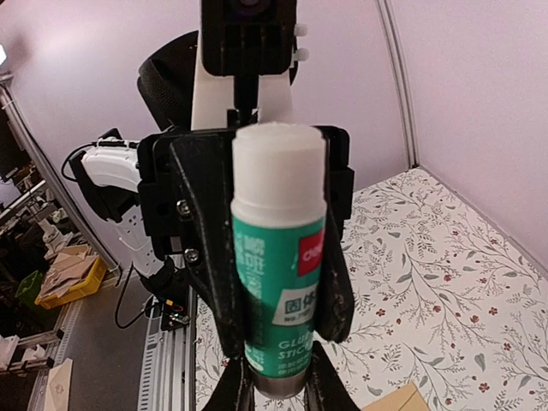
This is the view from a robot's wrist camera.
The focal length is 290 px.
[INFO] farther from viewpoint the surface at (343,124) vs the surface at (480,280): The surface at (343,124).
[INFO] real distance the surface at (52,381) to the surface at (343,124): 1057 mm.
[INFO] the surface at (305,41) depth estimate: 642 mm.
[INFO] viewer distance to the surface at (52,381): 506 mm.
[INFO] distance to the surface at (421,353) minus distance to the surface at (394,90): -349 mm.
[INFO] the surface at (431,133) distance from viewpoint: 704 mm.
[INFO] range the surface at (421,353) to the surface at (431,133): 568 mm.
